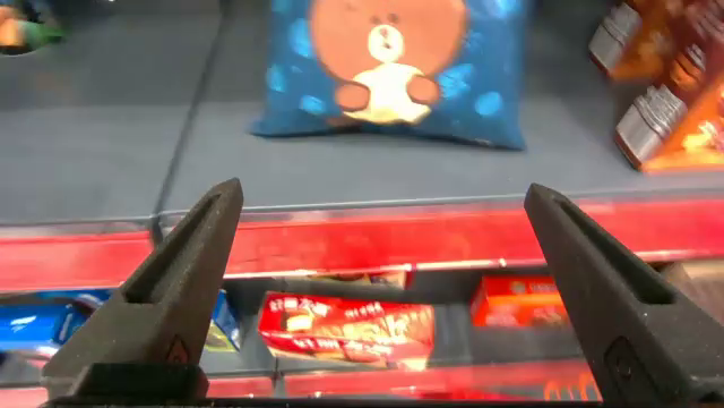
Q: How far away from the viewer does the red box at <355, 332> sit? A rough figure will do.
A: 53 centimetres from the camera.
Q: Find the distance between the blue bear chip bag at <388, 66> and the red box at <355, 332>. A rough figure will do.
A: It comes to 40 centimetres.
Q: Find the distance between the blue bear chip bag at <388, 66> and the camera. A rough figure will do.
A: About 23 centimetres from the camera.
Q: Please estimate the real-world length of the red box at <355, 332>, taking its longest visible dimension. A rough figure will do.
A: 25 centimetres, roughly.
